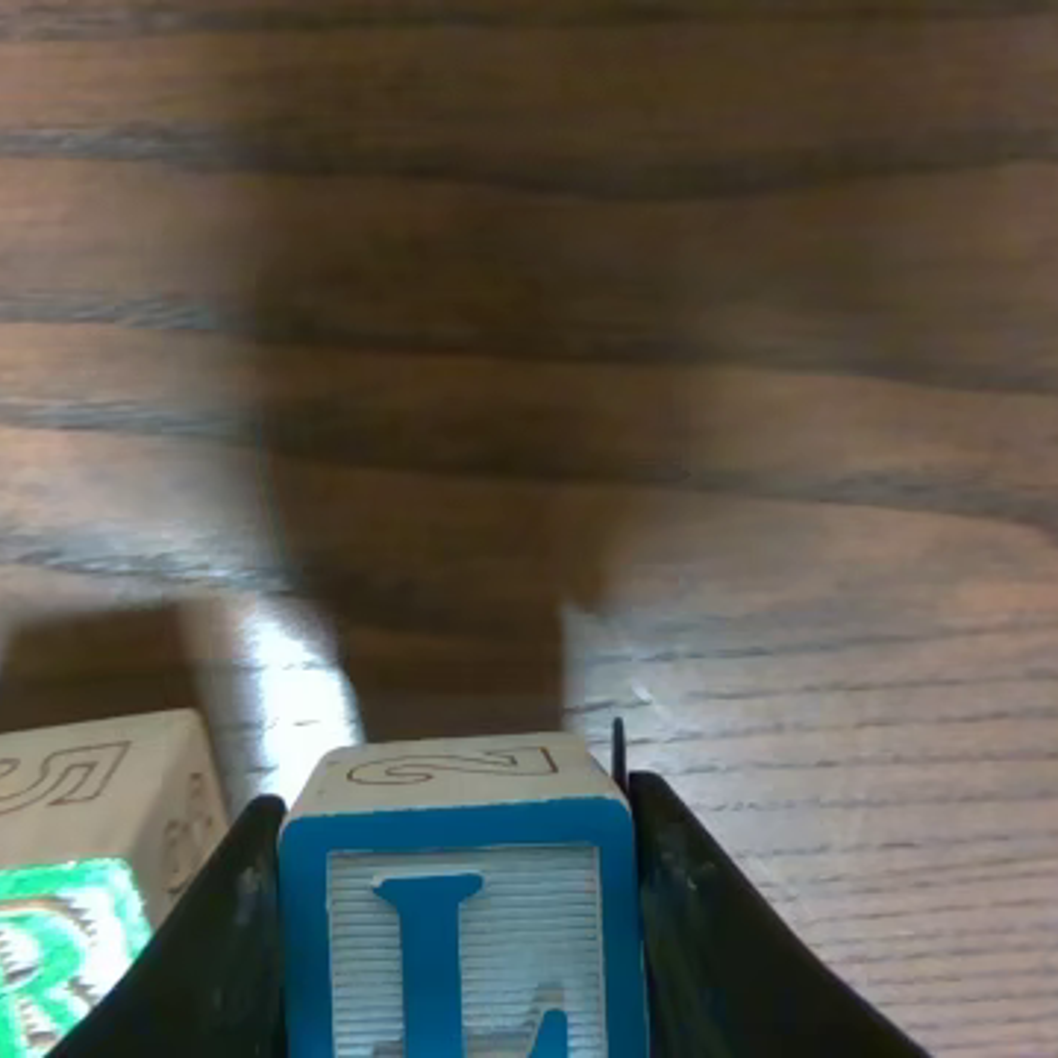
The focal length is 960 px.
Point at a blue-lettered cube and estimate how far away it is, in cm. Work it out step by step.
Pixel: (459, 891)
Edge pixels: (285, 913), (637, 893)
Size in pixels = √((637 − 285)² + (913 − 893)²) = 353 px
True size ≈ 3.0 cm
Distance from the camera = focal length × true size ÷ size in pixels = 960 × 3.0 ÷ 353 = 8.2 cm
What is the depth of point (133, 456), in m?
0.110
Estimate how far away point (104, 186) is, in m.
0.102
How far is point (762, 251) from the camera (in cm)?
10.4
